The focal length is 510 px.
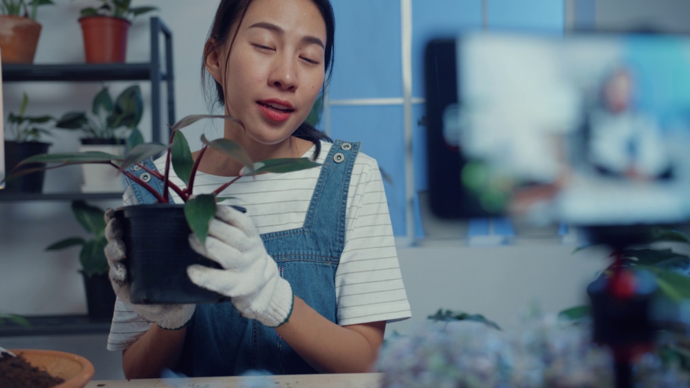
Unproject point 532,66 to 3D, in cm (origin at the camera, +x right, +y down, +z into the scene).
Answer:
(8, -6, 23)

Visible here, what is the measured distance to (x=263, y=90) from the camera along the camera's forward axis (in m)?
0.79

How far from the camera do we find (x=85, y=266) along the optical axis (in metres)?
1.79

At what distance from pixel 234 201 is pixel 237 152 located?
1.78 ft

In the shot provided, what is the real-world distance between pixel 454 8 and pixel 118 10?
1475 mm

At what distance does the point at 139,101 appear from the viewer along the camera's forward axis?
1904mm

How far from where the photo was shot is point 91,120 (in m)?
1.99

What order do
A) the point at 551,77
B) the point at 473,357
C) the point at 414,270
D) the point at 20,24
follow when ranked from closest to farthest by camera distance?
the point at 551,77
the point at 473,357
the point at 20,24
the point at 414,270

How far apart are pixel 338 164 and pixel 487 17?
1.74m

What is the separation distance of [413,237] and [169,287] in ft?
6.27

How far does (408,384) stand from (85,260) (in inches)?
68.7

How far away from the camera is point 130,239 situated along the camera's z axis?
1.63ft

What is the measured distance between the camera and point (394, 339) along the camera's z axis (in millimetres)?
379

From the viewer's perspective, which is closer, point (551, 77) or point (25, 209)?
point (551, 77)

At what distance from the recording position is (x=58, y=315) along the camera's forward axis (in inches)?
77.2

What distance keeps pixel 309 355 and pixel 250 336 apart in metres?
0.14

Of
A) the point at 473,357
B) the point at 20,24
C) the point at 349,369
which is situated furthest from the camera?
the point at 20,24

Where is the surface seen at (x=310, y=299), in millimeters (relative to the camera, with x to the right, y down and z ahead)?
(-58, 178, 866)

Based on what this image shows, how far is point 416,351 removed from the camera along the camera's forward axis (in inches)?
13.1

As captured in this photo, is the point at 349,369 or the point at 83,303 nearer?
the point at 349,369

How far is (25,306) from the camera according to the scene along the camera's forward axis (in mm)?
2024

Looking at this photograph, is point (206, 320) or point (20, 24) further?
point (20, 24)

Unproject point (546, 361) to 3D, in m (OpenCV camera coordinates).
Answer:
(0.13, 0.10, 0.32)
